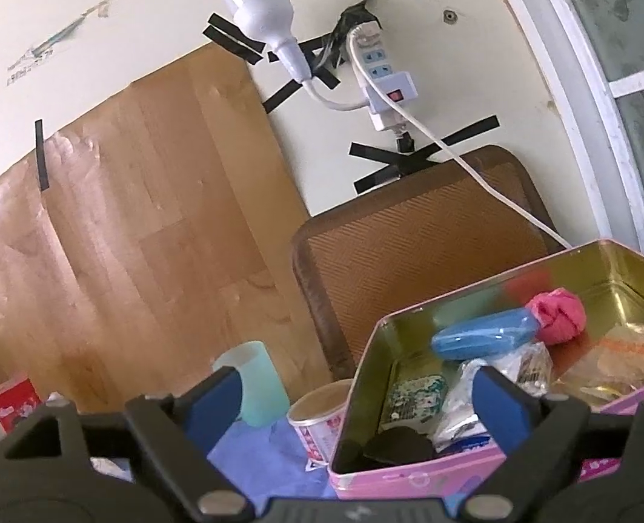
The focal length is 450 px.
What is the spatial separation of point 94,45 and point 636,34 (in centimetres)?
82.1

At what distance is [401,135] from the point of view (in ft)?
2.059

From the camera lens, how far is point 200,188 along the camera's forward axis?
66.2cm

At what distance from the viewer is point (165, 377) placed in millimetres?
725

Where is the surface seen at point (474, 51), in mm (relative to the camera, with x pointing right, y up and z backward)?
(227, 322, -605)

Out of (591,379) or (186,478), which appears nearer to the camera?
(186,478)

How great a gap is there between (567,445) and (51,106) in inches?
33.97

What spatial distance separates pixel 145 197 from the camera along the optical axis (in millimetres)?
672

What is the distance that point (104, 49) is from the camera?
64.9 centimetres

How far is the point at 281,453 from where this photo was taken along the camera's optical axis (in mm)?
482

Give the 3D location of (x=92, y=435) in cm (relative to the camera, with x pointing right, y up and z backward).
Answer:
(-4.9, -3.6, -8.2)

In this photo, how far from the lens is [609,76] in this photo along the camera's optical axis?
1.637 ft

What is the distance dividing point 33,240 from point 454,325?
0.719m

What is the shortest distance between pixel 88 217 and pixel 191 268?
0.209 m

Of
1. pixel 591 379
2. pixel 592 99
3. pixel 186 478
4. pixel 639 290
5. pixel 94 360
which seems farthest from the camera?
pixel 94 360

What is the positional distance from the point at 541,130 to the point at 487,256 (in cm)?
22.1

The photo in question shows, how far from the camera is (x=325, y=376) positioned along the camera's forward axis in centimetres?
67.1

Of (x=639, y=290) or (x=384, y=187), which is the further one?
(x=384, y=187)

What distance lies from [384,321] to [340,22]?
0.418 meters

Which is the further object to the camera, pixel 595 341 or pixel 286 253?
pixel 286 253

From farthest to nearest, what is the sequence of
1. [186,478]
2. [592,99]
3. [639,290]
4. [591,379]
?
1. [592,99]
2. [639,290]
3. [591,379]
4. [186,478]

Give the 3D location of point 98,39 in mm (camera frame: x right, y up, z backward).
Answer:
(-395, 383, -647)

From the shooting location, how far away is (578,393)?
0.299 metres
